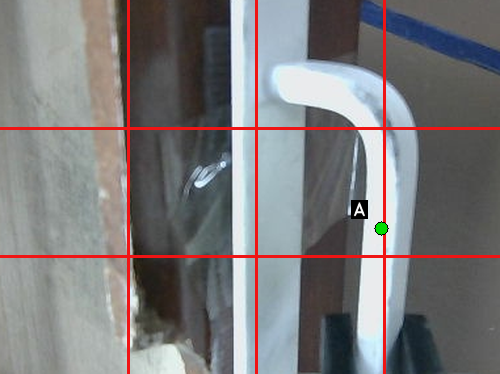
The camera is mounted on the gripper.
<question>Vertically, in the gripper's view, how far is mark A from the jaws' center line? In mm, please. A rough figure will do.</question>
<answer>39 millimetres up</answer>
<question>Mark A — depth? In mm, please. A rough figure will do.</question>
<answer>125 millimetres</answer>
